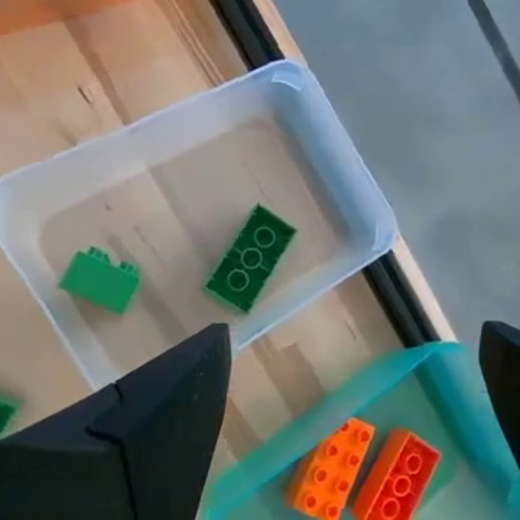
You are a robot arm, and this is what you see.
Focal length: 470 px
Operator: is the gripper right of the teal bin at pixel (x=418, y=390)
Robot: No.
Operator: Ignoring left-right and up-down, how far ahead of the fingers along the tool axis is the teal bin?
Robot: Roughly 19.4 centimetres.
